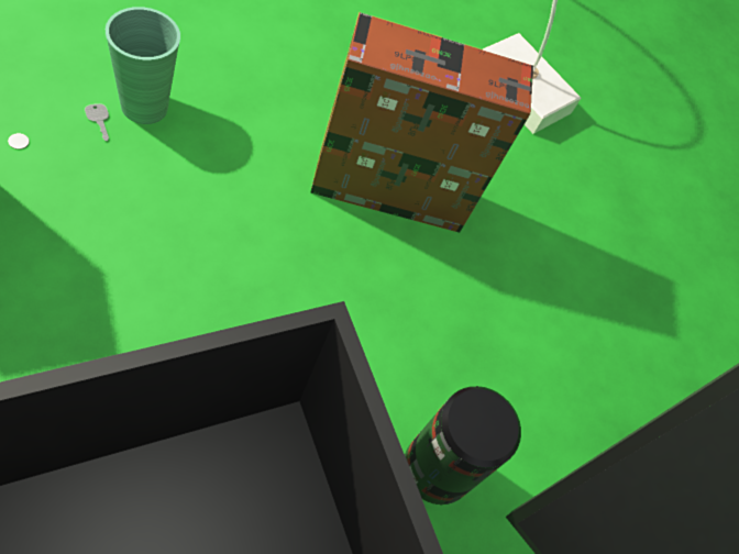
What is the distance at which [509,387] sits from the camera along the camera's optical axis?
2.556ft

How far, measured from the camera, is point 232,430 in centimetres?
69.5

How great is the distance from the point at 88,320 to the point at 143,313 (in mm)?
46

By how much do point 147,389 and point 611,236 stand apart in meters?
0.560

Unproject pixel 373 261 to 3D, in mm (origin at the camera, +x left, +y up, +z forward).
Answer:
(-4, 16, 815)

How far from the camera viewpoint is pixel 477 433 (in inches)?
24.15

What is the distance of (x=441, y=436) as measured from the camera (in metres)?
0.616

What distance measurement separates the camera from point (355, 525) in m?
0.640

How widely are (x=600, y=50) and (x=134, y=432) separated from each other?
777 millimetres

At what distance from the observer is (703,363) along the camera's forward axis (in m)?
0.846

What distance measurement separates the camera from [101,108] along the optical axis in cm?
82.8

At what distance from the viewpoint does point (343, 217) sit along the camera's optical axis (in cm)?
83.4

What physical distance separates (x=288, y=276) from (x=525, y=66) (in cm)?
29.7

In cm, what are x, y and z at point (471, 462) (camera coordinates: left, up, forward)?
(-7.7, -14.0, 60.4)

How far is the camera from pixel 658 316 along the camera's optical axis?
86.4 centimetres

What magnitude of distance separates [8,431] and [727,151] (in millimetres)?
890

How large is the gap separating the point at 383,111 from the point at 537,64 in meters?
0.301

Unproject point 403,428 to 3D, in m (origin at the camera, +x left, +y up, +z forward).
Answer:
(-0.031, -0.138, 0.734)
